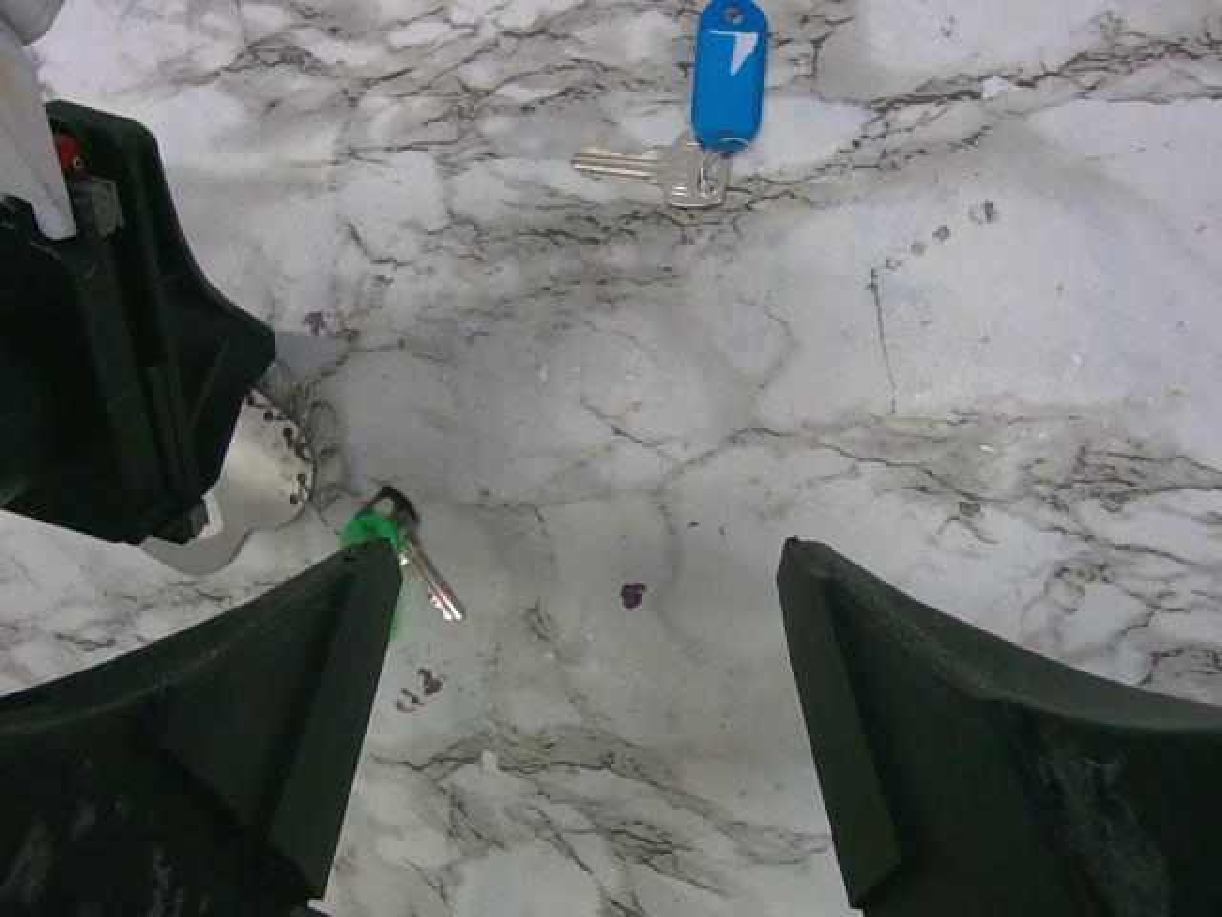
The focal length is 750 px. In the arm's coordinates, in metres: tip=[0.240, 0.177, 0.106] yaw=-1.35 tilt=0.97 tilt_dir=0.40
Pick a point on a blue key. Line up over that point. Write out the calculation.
Blue key: pixel (732, 39)
Spot straight below the gripper: (674, 545)
Error right in the picture ≈ 0.024 m
Error up in the picture ≈ 0.157 m
Picture right, in the arm's axes = (cos(yaw), sin(yaw)) = (cos(-1.35), sin(-1.35)) = (0.219, -0.976)
Picture up, in the arm's axes = (-sin(yaw), cos(yaw)) = (0.976, 0.219)
Move = error right × picture right + error up × picture up = 0.024 × (0.219, -0.976) + 0.157 × (0.976, 0.219) = (0.158, 0.011) m
New position = tip + move = (0.240, 0.177) + (0.158, 0.011) = (0.398, 0.188) m
Distance to move = √(0.158² + 0.011²) = 0.158 m
Lined up before moving (within 0.02 m)? 0.158 ≥ 0.02, so no
